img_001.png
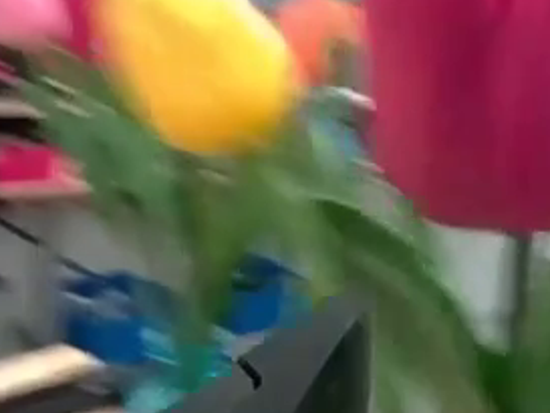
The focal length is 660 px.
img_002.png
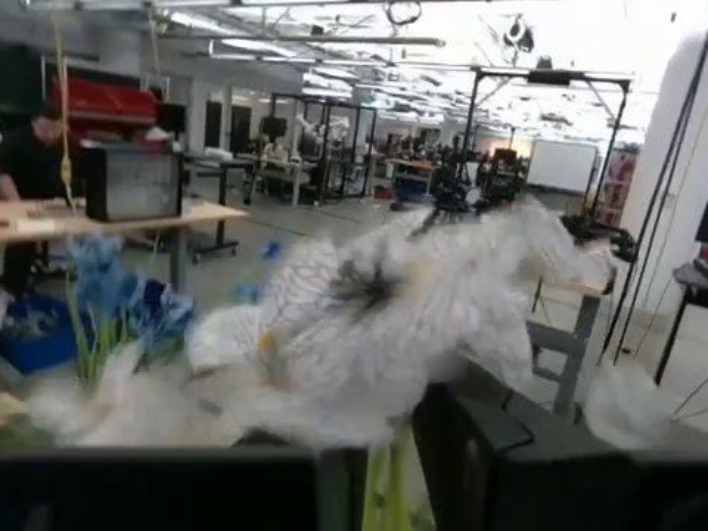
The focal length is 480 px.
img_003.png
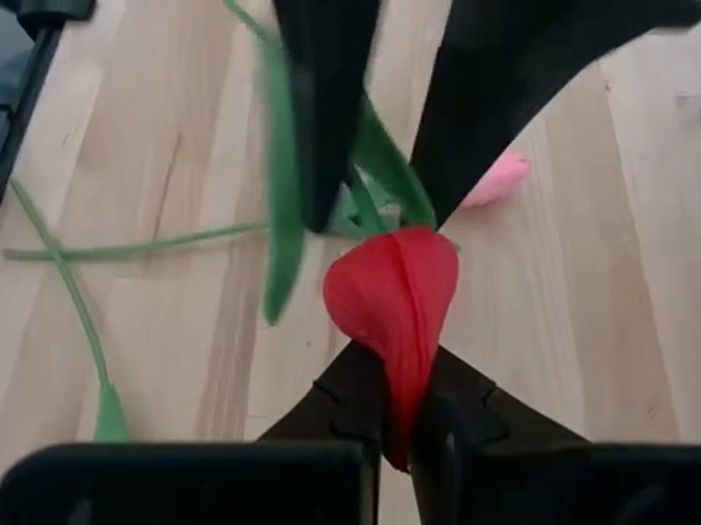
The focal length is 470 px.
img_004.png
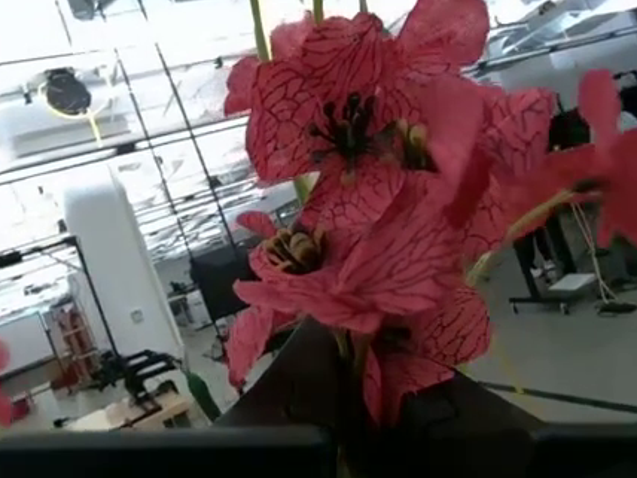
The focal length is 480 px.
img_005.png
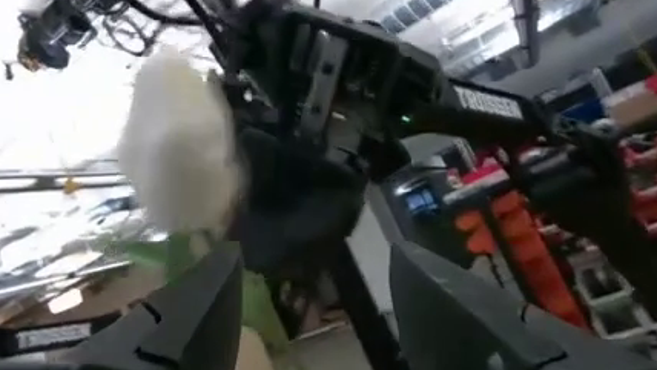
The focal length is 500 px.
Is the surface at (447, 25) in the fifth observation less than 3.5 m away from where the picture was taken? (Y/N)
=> N
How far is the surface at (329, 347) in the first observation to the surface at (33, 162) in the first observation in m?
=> 2.43 m
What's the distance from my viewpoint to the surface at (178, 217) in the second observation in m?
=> 2.85 m
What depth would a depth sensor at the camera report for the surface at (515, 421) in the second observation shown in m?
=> 0.07 m
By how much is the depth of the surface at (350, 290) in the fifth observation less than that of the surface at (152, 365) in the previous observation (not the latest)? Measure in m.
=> 2.00 m
